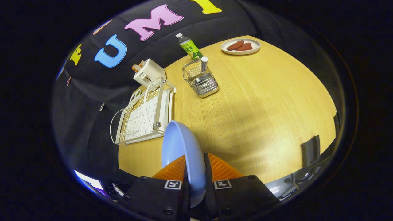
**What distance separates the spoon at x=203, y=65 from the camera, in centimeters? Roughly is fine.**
19 centimeters

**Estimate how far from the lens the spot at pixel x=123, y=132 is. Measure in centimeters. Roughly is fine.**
52 centimeters

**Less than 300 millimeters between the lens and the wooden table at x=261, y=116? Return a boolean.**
true

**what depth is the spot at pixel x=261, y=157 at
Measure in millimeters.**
170 millimeters

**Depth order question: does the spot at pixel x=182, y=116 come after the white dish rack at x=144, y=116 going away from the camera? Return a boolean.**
false

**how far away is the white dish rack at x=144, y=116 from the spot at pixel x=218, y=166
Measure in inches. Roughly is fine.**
18 inches

